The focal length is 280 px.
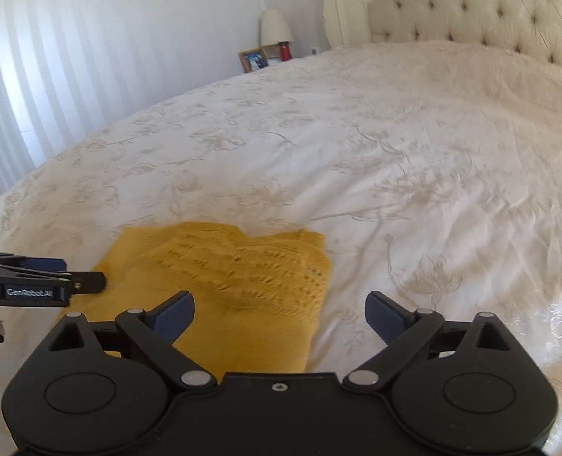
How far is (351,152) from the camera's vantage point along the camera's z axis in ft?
1.263

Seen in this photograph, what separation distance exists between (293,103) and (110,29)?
1299mm

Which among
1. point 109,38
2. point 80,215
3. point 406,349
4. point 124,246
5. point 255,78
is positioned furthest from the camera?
point 109,38

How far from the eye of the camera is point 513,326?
14.2 cm

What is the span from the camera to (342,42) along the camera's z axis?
130.5cm

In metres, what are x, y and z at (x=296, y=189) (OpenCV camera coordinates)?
(0.018, -0.047, 0.339)

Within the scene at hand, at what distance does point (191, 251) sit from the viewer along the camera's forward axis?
0.237 metres

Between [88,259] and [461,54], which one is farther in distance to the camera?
[461,54]

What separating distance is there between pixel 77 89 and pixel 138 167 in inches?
45.43

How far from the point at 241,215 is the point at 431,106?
1.544 ft

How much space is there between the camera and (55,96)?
3.249ft

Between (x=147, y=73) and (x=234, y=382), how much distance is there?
169.9 cm

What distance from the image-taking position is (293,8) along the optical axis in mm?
1419

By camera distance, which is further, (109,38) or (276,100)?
(109,38)

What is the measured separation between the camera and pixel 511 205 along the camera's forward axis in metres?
0.242

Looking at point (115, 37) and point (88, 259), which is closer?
point (88, 259)

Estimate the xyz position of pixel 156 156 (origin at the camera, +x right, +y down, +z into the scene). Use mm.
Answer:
(-242, -140, 504)

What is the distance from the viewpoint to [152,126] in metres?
0.684

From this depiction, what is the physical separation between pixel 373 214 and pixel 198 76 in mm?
1643

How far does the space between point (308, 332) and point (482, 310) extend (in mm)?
129

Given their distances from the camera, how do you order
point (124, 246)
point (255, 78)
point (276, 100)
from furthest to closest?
point (255, 78), point (276, 100), point (124, 246)

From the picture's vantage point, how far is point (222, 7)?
138.2cm

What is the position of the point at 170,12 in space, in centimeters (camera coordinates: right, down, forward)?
(-64.2, -125.5, 120.2)
